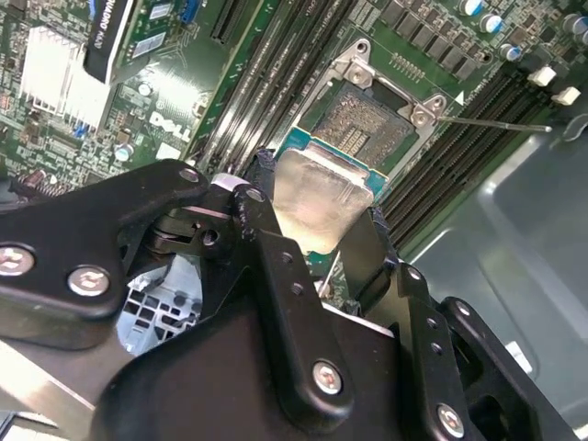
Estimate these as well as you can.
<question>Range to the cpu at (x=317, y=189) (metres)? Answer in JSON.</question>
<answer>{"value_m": 0.144}</answer>
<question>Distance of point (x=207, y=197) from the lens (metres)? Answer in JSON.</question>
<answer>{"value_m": 0.108}</answer>
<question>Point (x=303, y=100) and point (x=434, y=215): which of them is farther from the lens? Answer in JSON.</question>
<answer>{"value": "point (x=434, y=215)"}</answer>
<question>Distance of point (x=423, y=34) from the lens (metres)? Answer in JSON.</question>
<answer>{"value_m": 0.187}</answer>
